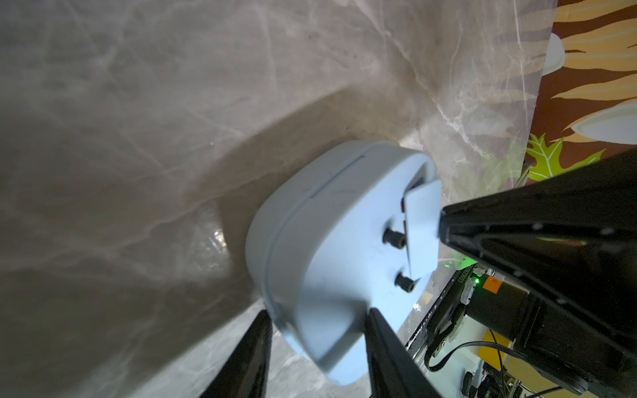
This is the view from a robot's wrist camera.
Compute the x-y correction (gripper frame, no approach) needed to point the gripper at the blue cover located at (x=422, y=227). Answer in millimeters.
48 mm to the right, then 31 mm up

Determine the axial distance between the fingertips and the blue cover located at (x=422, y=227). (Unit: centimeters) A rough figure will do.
approximately 2 cm

